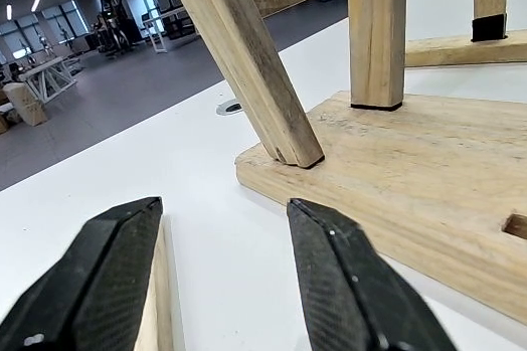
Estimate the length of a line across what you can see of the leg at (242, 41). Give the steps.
Real size ≈ 3.5 cm
Endpoints: (214, 58), (265, 29)
Size in pixels = √((265 - 214)² + (58 - 29)²) = 59 px
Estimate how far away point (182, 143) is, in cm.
37.5
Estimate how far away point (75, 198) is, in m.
0.336
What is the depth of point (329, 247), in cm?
6.7
